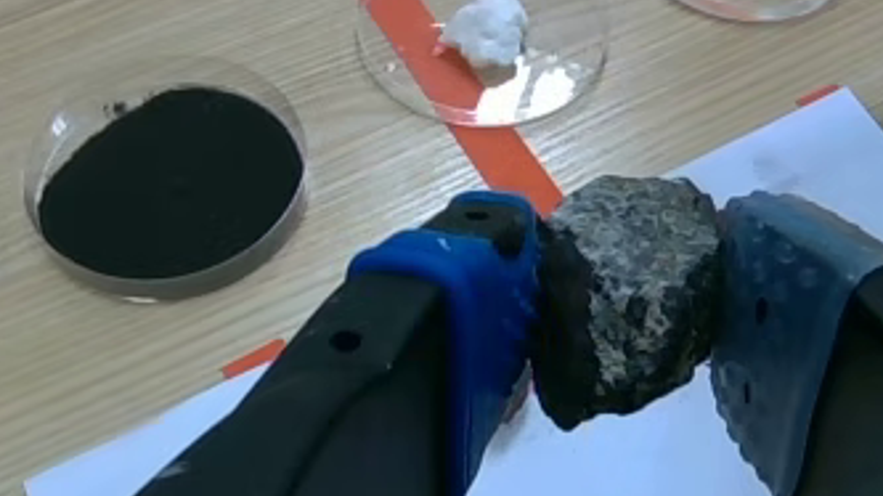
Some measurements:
The grey-brown speckled mineral at (632, 258) width? (in inches) Just the number.
Answer: 0.9
So how far away from us is the grey-brown speckled mineral at (632, 258) in this picture? (in inches) Just the number.
Answer: 5.4
